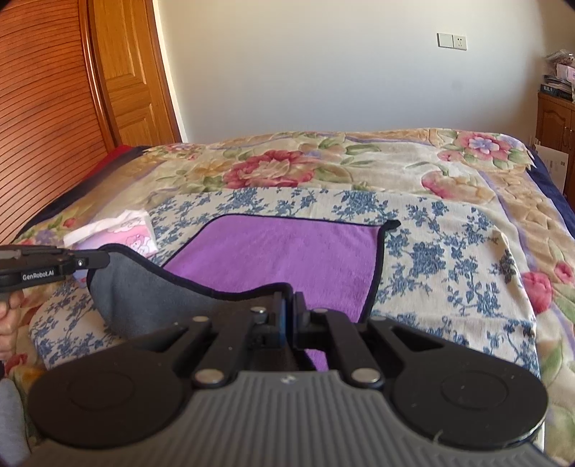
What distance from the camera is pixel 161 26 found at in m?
1.375

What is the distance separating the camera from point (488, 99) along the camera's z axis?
1047 mm

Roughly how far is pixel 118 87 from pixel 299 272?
5.755 ft

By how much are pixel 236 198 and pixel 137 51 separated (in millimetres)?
1730

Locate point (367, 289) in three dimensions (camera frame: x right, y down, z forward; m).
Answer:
(0.081, 0.056, 0.265)

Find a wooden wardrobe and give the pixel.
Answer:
(54, 108)

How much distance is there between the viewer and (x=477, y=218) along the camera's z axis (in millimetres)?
347

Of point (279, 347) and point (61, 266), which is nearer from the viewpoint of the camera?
point (279, 347)

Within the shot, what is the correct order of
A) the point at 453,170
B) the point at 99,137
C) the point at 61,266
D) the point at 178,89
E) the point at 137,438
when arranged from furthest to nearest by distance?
1. the point at 178,89
2. the point at 99,137
3. the point at 453,170
4. the point at 61,266
5. the point at 137,438

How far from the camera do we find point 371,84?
1293 millimetres

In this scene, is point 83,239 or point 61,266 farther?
point 83,239

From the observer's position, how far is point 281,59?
4.478 feet

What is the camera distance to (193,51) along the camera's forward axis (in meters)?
1.468

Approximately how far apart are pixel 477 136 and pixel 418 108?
0.773 metres

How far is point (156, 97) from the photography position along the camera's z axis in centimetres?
157.8

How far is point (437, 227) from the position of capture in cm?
34.5

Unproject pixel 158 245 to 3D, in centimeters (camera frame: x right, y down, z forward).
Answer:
(-22.1, 1.7, 41.4)

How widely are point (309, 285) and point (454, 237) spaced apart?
21.7 cm
